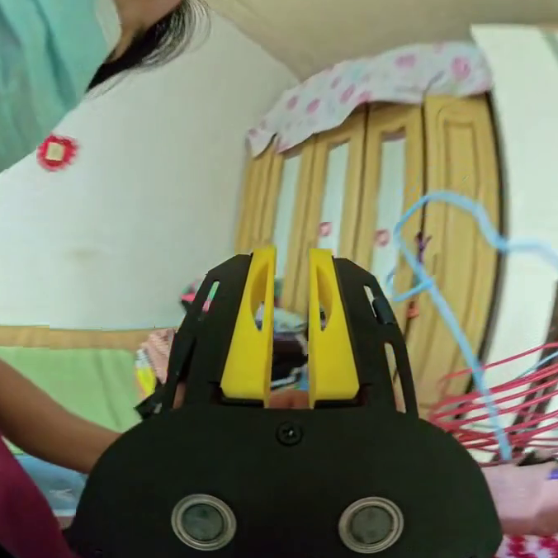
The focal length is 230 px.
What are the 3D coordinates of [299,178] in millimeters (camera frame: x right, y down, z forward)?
(191, -943, 2054)

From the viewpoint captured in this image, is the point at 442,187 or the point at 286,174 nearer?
the point at 442,187

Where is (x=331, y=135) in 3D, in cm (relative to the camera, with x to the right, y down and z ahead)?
(46.3, -125.1, 176.3)

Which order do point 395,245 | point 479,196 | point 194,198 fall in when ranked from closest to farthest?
point 479,196 < point 395,245 < point 194,198

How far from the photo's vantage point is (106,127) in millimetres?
1373

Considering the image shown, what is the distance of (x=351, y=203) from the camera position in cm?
171.9

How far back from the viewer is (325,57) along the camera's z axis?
1967 mm

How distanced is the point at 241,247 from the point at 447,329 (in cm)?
213.7

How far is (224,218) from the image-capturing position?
247.1 centimetres

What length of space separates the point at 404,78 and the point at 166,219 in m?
2.317

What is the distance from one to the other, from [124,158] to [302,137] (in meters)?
1.630

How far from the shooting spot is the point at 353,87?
4.509 ft

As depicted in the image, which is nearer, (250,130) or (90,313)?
(90,313)

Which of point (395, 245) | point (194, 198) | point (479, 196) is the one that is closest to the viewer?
point (479, 196)

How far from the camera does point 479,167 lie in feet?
3.314

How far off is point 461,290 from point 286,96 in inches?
93.50

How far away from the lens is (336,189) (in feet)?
5.972

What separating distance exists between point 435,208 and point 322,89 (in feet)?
4.756

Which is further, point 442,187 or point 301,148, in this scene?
point 301,148

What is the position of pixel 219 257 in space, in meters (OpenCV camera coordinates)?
(-0.657, -0.224, 2.489)

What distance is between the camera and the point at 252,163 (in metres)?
2.397

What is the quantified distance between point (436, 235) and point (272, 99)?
260.1cm

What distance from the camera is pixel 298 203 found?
6.820 feet
